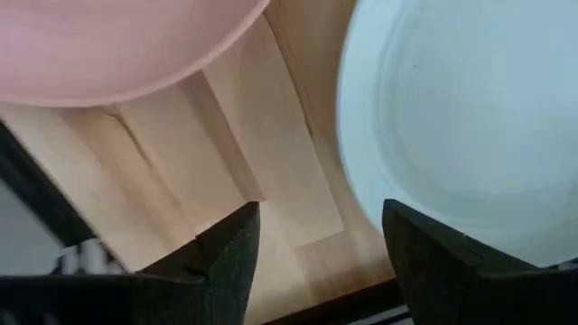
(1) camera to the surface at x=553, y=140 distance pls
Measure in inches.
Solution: Roughly 6.4 inches
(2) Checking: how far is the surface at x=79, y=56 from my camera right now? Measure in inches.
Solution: Roughly 4.4 inches
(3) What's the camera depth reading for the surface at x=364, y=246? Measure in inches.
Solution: Roughly 7.3 inches
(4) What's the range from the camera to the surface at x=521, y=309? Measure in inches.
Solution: Roughly 1.9 inches
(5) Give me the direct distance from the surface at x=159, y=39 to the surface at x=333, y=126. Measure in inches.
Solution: Roughly 3.5 inches
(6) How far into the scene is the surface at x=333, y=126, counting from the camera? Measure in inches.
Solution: Roughly 6.0 inches
